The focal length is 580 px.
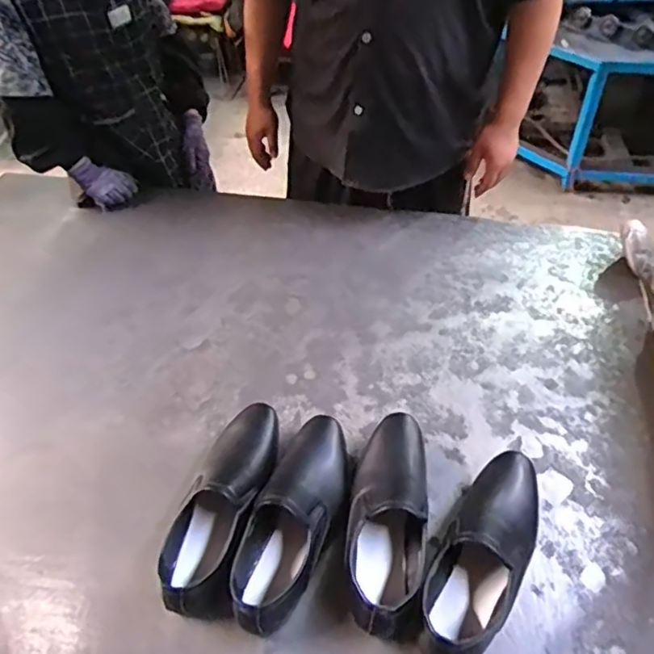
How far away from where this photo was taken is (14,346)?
0.982 m

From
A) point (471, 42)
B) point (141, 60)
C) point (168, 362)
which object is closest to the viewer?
point (168, 362)

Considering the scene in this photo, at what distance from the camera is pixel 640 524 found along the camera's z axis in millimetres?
770

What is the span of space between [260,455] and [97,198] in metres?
0.817

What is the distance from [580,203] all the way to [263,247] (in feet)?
6.096

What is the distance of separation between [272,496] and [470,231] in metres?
0.764

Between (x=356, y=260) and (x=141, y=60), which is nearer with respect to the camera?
(x=356, y=260)

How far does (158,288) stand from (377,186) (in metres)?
0.498

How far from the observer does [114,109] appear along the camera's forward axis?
125.8cm

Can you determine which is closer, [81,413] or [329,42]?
[81,413]

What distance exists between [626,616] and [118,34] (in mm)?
1351

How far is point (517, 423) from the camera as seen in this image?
0.888 m

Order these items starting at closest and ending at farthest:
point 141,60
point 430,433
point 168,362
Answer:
1. point 430,433
2. point 168,362
3. point 141,60

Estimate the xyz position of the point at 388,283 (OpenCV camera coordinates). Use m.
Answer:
(0.117, -0.082, 1.105)

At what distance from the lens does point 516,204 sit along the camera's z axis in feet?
8.206

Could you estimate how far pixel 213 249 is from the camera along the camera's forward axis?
1.208 metres

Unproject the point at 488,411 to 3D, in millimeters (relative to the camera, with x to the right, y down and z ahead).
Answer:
(251, 131, 903)

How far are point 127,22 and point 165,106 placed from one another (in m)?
0.192

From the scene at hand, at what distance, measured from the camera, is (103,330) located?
101.6 centimetres

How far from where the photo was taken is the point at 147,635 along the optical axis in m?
0.673

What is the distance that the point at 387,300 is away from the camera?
3.504 feet

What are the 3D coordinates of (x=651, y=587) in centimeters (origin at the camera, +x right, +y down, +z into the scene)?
(39.9, 32.0, 71.6)
